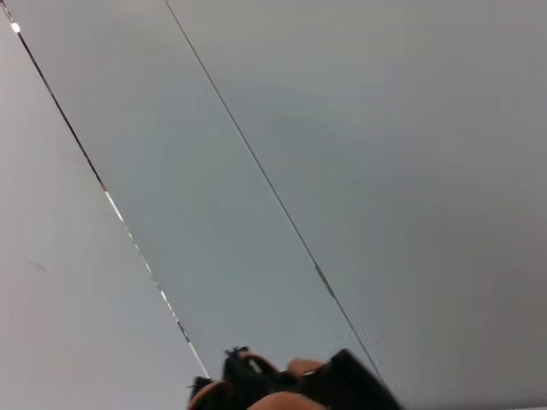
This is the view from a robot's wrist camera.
I want to know how far the point at (367, 19) is from the camera. (Unit: millimeters) It's 551 mm away.
hey which is further back, the point at (178, 216) or the point at (390, 62) The point at (178, 216) is further.
depth from camera for the point at (532, 193)
(Unit: millimeters) Looks like 505 mm.
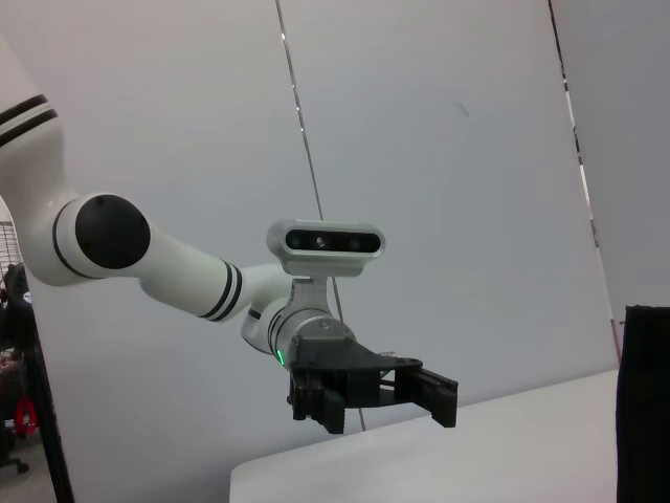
I want to know how far the point at (80, 160) is from the camera. (Unit: millimeters) It's 827 mm away.
depth from camera for the point at (352, 55)
(Unit: millimeters) Looks like 890 mm.
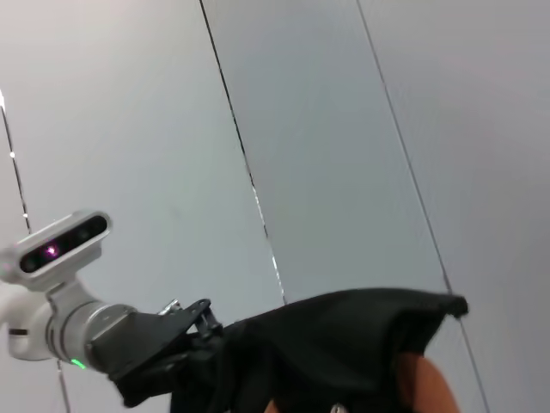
I want to know how far the point at (193, 385) is from the camera. (Unit: millimeters) It's 319 mm away.
depth from camera for the point at (432, 132)
(Unit: millimeters) Looks like 666 mm.
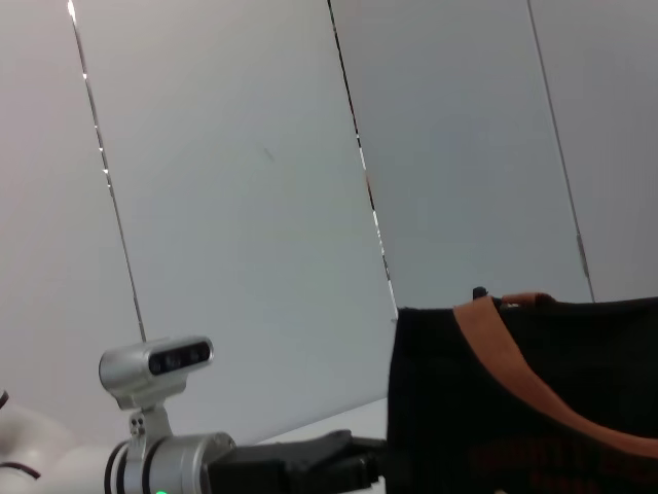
I want to know how far the point at (194, 295) is from the camera. (Unit: millimeters) It's 904 mm away.
depth from camera for the point at (327, 422)
(Unit: millimeters) Looks like 973 mm.
